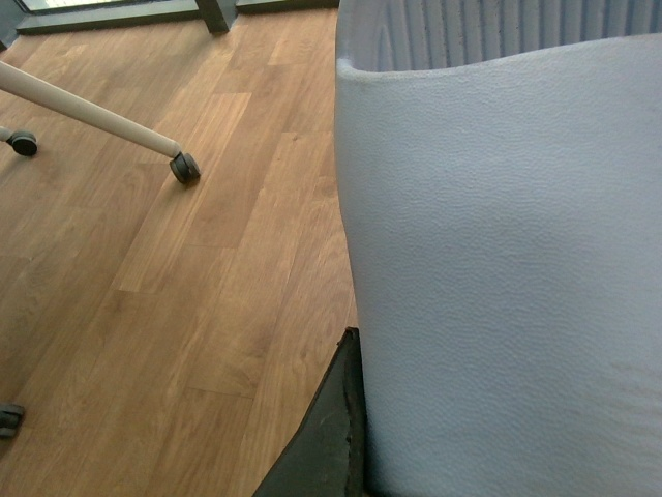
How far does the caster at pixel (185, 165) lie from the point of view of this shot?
80.3 cm.

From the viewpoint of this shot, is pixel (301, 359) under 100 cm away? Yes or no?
Yes.

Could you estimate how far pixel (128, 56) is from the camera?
120.3 cm.

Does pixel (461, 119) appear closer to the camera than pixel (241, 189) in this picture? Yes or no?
Yes.

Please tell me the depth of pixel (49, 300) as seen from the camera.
72.8 cm.

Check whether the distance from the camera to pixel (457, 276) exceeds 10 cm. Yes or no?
No.

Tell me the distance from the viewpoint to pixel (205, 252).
71.2 cm.

